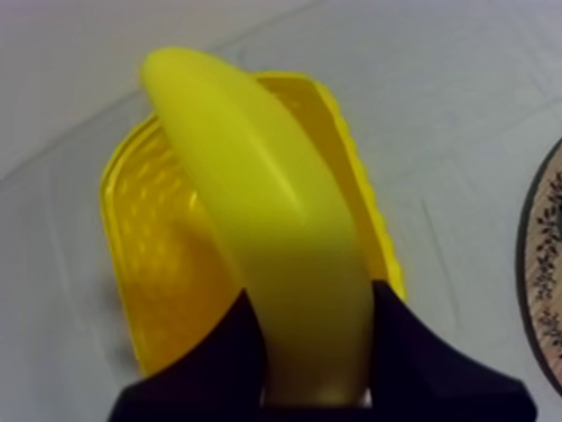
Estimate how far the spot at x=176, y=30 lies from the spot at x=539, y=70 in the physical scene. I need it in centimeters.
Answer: 38.8
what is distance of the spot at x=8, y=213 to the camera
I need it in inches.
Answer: 18.9
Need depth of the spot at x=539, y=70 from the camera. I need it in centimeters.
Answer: 37.8
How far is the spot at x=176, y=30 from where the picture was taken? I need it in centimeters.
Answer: 42.9
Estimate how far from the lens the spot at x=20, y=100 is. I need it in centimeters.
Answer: 41.3
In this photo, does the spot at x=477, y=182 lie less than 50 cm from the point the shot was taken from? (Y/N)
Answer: Y
